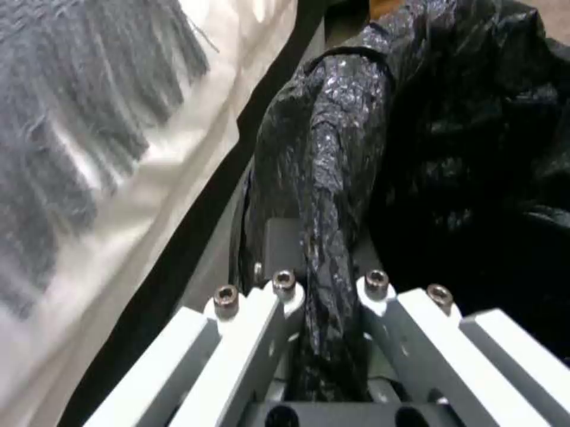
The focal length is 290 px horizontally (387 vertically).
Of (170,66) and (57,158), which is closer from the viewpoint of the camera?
(57,158)

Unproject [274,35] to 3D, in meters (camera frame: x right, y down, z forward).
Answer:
(-0.015, -0.229, 0.493)

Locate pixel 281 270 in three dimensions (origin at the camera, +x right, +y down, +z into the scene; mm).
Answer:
(0, 15, 102)

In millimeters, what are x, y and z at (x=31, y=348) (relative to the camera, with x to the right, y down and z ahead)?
(-165, 67, 187)

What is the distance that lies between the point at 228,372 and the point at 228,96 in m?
0.327

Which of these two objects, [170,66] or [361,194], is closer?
[361,194]

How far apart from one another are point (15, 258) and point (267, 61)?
0.399 m

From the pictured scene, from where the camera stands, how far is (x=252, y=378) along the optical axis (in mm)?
73

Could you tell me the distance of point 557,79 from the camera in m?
0.150

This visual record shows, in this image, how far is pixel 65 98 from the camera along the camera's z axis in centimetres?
20.8

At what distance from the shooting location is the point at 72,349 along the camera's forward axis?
0.717 feet

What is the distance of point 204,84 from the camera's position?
31.9 centimetres

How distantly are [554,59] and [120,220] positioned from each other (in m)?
0.303

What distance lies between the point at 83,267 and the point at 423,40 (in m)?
0.252

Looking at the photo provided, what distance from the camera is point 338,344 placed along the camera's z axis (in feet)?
0.286

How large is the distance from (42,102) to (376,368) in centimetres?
24.1

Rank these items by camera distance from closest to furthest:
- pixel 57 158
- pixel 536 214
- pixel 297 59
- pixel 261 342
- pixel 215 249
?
pixel 261 342 < pixel 536 214 < pixel 57 158 < pixel 215 249 < pixel 297 59

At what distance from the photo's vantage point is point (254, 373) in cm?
7.3

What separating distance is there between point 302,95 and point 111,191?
7.28 inches

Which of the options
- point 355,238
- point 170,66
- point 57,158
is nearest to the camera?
point 355,238

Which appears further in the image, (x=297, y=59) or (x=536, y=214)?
(x=297, y=59)

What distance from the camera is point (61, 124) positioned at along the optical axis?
0.205m

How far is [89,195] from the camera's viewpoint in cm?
21.9
